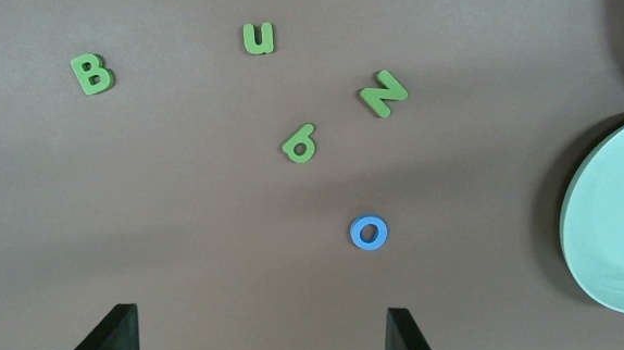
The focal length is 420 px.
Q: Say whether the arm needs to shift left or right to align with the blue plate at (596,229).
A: Right.
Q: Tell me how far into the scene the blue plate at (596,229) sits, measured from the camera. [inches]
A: About 15.5 inches.
